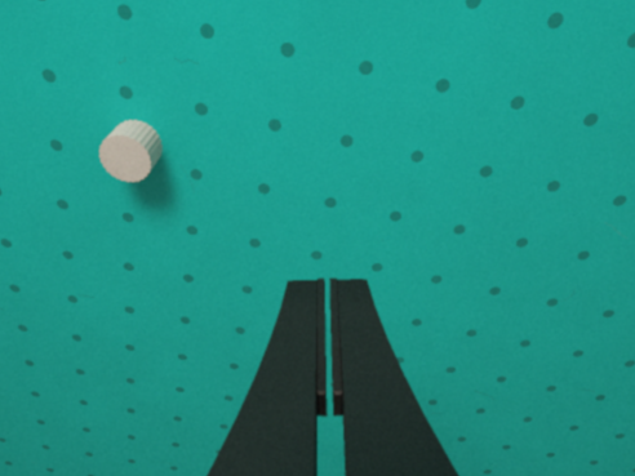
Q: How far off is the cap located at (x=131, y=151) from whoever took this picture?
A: 19.0 cm
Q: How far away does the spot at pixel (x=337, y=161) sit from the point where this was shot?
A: 20.5 cm
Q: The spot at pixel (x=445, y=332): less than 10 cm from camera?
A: no
